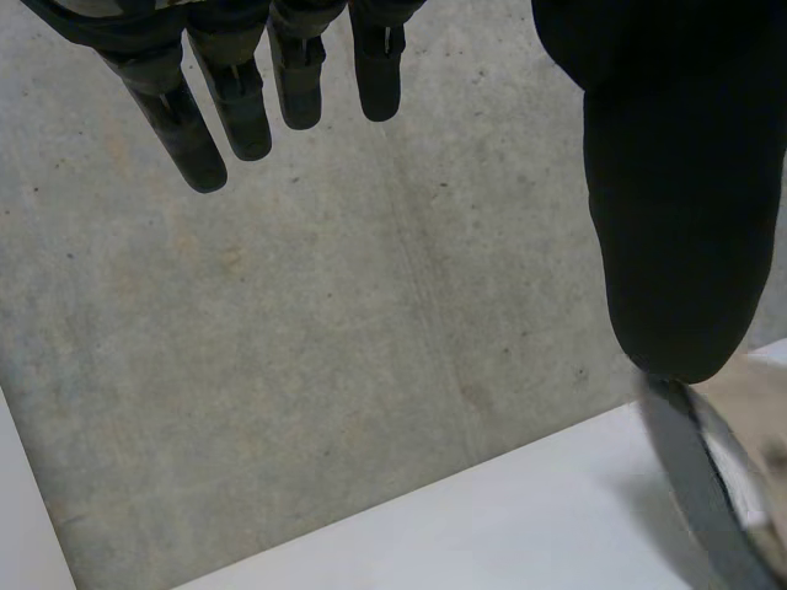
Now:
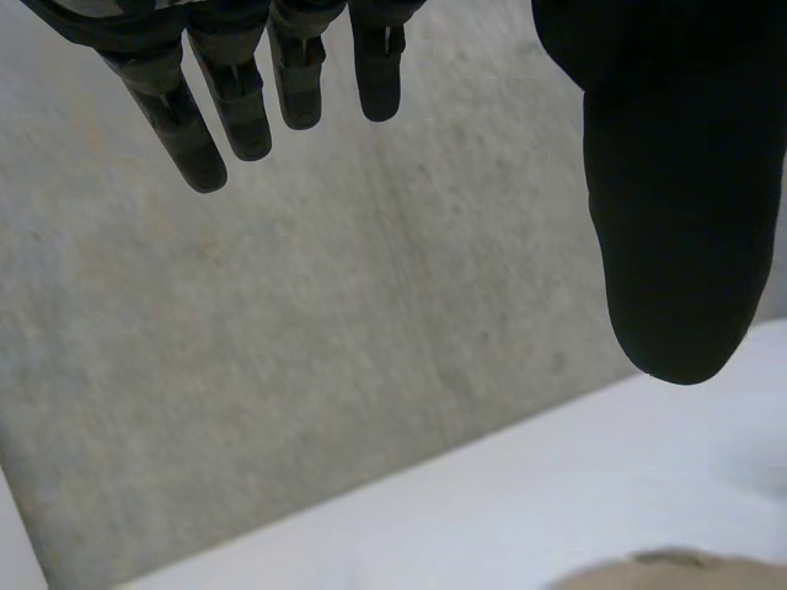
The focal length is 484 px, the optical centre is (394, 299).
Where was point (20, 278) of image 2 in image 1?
[54, 296]
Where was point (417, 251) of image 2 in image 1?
[439, 267]
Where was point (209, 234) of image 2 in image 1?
[235, 251]
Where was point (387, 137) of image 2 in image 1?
[409, 154]
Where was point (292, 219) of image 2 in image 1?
[315, 236]
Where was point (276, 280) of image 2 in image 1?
[300, 297]
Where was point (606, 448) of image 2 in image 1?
[631, 465]
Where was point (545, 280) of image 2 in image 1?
[567, 295]
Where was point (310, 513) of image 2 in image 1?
[333, 527]
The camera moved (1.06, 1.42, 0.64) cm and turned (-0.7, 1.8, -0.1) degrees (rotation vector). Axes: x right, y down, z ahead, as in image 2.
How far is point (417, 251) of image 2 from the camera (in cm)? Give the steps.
Same point in image 1: (439, 267)
Lens distortion: small
With the camera's turn undone = (439, 267) rotated by (0.7, -1.8, 0.1) degrees = (424, 261)
Parallax in y = 261 − 251 = 10 px
Pixels from centre = 261 − 299 = -38 px
Depth = (focal length × move down − pixels from centre × move ahead) ÷ parallax = (484 × 1.42 − (-38) × 0.64) ÷ 10 = (687.28 − (-24.32)) ÷ 10 = 711.6 ÷ 10 = 71.2 cm
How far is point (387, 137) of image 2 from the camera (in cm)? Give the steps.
Same point in image 1: (409, 154)
Lens distortion: small
With the camera's turn undone = (409, 154) rotated by (0.7, -1.8, 0.1) degrees = (394, 148)
Parallax in y = 148 − 137 = 11 px
Pixels from centre = 148 − 299 = -151 px
Depth = (focal length × move down − pixels from centre × move ahead) ÷ parallax = (484 × 1.42 − (-151) × 0.64) ÷ 11 = (687.28 − (-96.64)) ÷ 11 = 783.92 ÷ 11 = 71.3 cm
